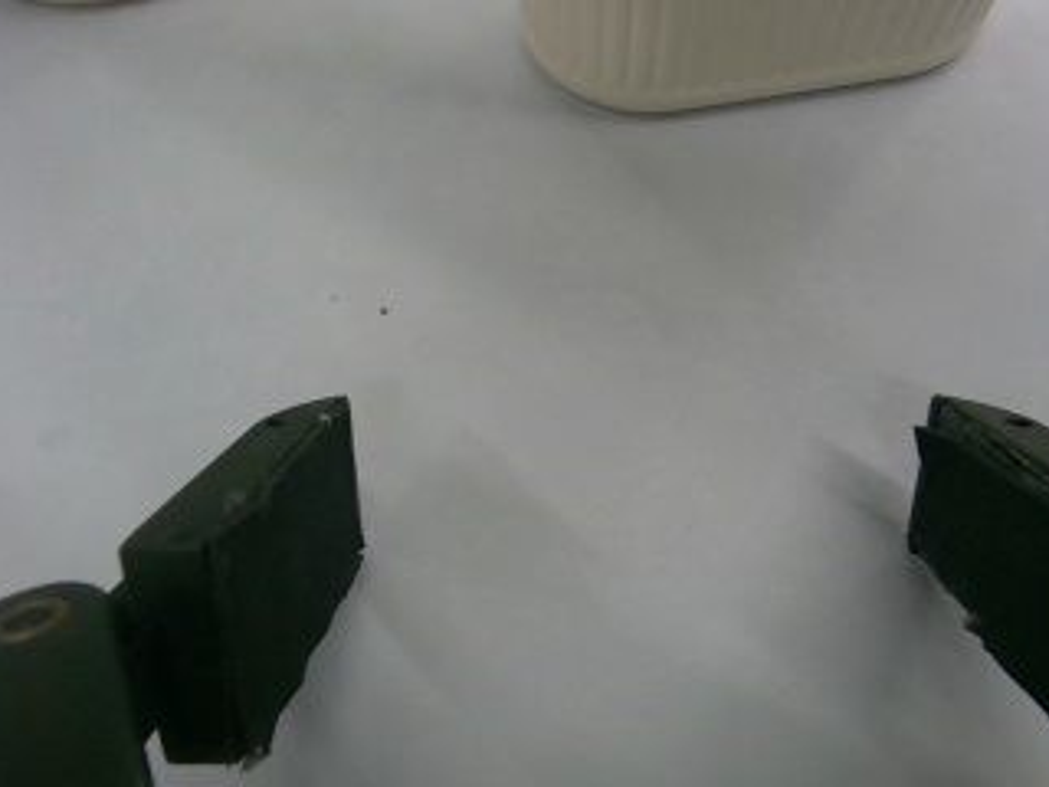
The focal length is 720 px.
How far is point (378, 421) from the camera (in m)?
0.115
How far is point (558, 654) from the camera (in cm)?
10.0
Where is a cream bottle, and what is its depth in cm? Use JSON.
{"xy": [749, 47], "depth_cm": 13.1}
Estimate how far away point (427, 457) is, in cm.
11.3
